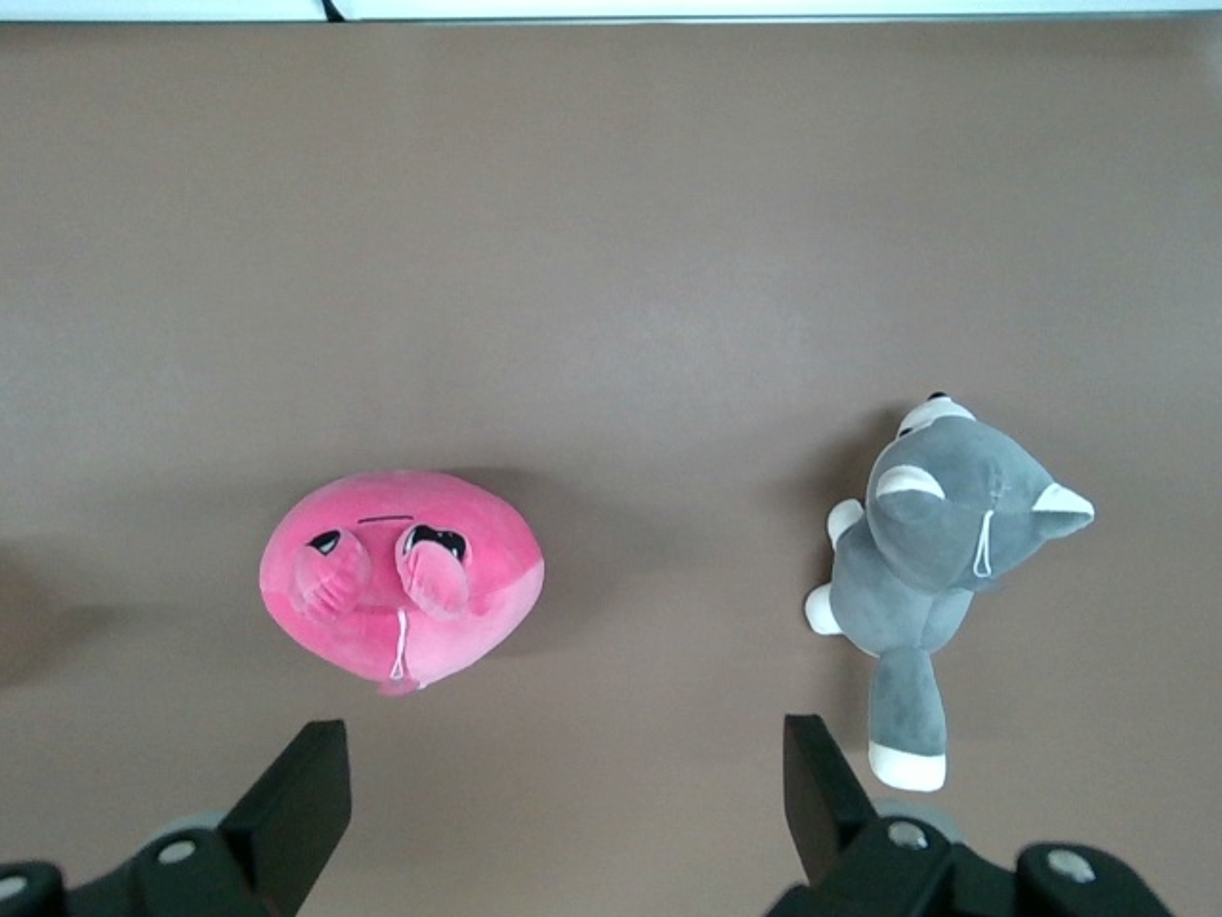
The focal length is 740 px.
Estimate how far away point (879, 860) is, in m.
0.099
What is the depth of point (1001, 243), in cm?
59.9
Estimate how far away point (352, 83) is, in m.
0.565
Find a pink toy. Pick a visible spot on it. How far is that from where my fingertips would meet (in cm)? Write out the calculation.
Where the fingertips would meet: at (567, 730), depth ≈ 16.4 cm
Pink toy: at (396, 574), depth ≈ 44.3 cm
Forward = object depth - fingertip depth = 44.3 - 16.4 = 27.9 cm
Right of the fingertips ≈ -12.1 cm
Down from the fingertips ≈ 0.8 cm
Distance = √(forward² + right² + down²) = √(27.9² + (-12.1)² + 0.8²) = 30.4 cm
